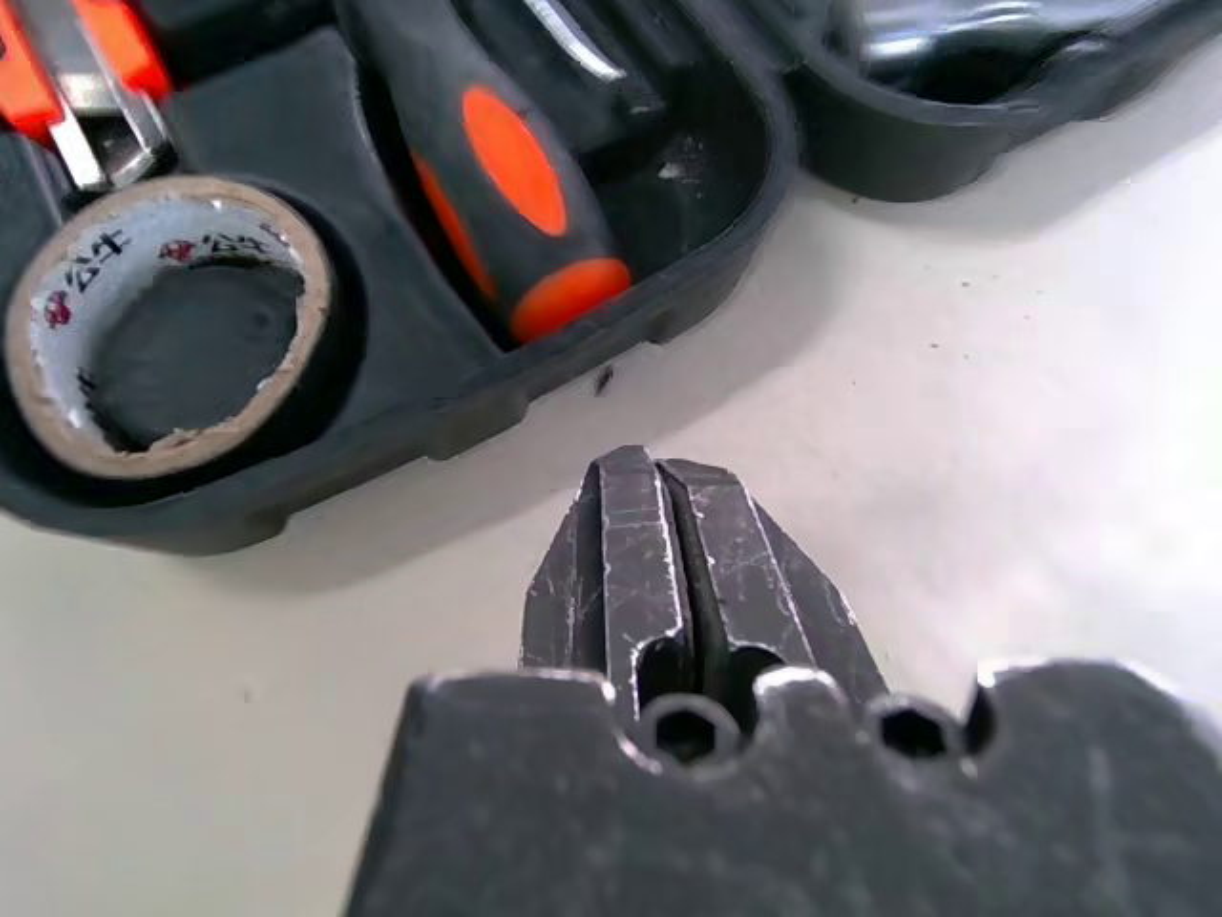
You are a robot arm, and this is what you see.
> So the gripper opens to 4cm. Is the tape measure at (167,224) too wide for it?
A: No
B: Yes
B
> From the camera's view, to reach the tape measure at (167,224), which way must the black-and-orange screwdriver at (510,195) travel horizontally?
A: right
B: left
B
